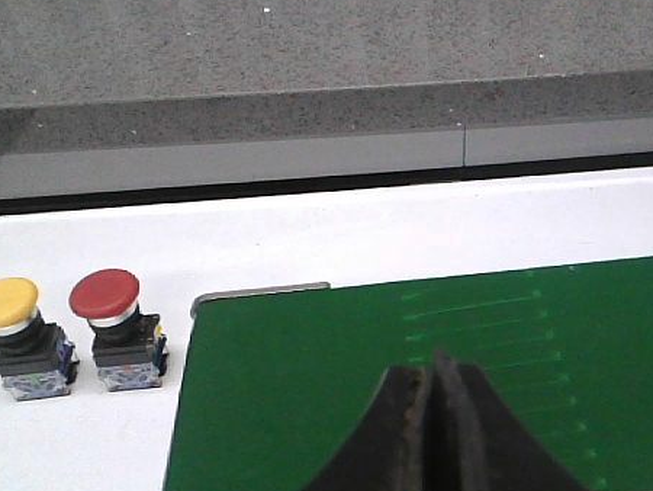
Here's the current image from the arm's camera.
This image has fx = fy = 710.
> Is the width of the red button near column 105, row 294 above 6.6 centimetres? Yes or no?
No.
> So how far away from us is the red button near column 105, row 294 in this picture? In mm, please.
Its depth is about 413 millimetres.
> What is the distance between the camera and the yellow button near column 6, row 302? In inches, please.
It's about 16.1 inches away.
